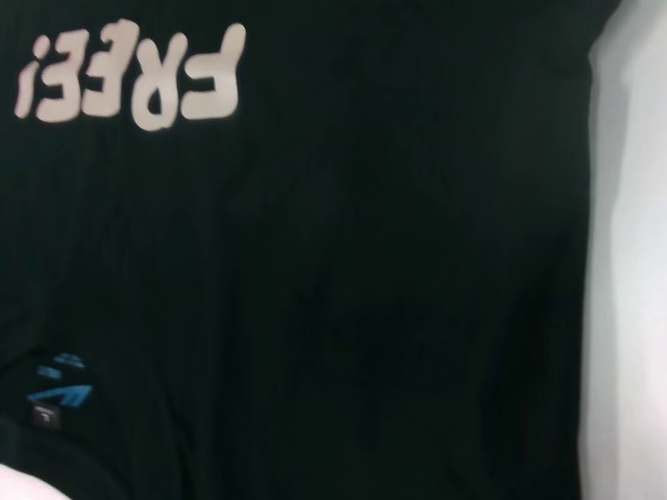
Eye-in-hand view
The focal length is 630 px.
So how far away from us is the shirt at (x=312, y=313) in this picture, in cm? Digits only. 26.3
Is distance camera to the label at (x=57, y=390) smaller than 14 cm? nope
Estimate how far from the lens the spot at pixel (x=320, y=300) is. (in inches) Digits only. 10.3
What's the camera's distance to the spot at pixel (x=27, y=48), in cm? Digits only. 40.3
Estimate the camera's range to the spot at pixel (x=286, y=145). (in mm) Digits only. 285
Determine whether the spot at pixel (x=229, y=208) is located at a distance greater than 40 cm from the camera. nope
